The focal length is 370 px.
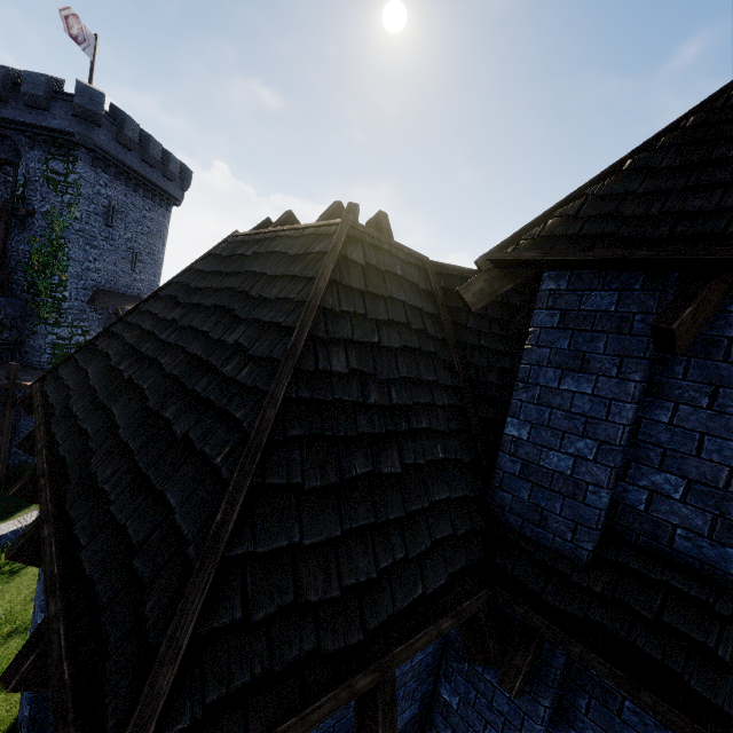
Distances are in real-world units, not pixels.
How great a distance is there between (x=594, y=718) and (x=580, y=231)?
4.19 meters

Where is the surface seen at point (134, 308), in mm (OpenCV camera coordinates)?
(-3886, -969, 6141)

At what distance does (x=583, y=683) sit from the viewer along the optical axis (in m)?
3.21

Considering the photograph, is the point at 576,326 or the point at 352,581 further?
the point at 576,326

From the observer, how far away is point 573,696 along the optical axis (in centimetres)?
325

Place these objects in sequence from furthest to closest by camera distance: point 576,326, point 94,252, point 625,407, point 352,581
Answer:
point 94,252 > point 576,326 > point 625,407 > point 352,581

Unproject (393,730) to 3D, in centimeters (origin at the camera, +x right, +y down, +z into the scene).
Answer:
(17, 232, 234)

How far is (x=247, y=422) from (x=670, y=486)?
329cm

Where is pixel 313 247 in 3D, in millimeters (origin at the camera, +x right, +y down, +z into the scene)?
(-567, -1262, 3900)

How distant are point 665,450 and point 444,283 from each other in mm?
2955

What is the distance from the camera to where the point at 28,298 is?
75.1ft

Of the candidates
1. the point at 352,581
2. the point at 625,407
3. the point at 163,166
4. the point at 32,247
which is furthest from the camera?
the point at 163,166

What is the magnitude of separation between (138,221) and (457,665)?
33.5 metres

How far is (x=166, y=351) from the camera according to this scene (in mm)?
4164

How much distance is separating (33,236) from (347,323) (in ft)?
94.5

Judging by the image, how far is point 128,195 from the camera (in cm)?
2648

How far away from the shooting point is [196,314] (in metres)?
4.46

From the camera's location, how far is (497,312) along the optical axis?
15.6 ft

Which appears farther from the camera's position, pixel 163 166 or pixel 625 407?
pixel 163 166

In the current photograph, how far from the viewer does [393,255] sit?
14.3 ft

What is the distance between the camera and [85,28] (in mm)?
21797

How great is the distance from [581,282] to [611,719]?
12.2ft
